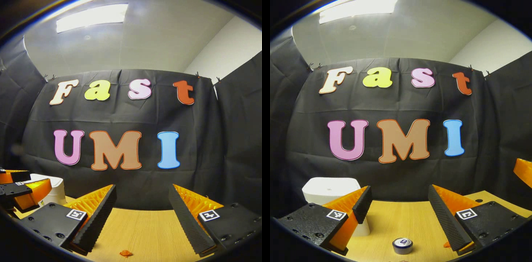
Operator: Camera distance of the table at (x=137, y=229) (centimeters)? Round it.
Robot: Roughly 39 centimetres.
Operator: Is the bin at (x=55, y=190) in excess of 60 centimetres from the lens?
Robot: Nope
Operator: depth of the point at (x=191, y=85)
(in centimeters) Round it.
Robot: Maybe 93 centimetres.
Operator: Report the depth value at the point at (x=144, y=148). (in centimeters) Round it.
Robot: I'd say 76 centimetres.
